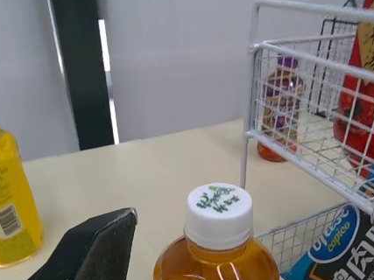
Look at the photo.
Could a parallel gripper set to 60 mm close around the white cap at 219,213?
(A) Yes (B) No

A

the depth at the white cap at 219,213?
(A) 98 mm (B) 146 mm

B

